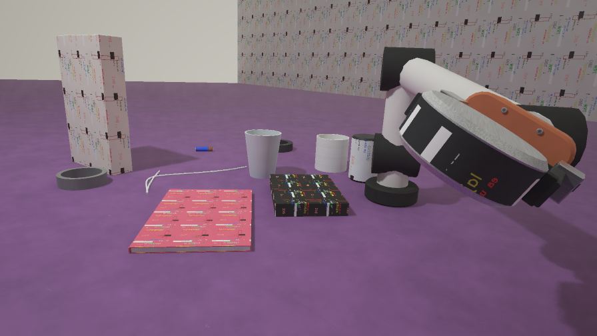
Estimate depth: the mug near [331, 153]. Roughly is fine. 92 centimeters.
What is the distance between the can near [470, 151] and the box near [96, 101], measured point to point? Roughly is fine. Somewhere around 83 centimeters.
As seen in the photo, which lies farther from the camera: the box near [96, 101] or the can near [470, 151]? The box sits farther back.
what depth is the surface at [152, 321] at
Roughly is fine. Roughly 36 centimeters.
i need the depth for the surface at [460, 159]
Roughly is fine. The depth is 19 centimeters.
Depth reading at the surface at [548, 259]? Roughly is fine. It's roughly 53 centimeters from the lens.
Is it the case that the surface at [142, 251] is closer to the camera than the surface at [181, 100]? yep
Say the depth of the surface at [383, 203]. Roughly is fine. 71 centimeters from the camera.
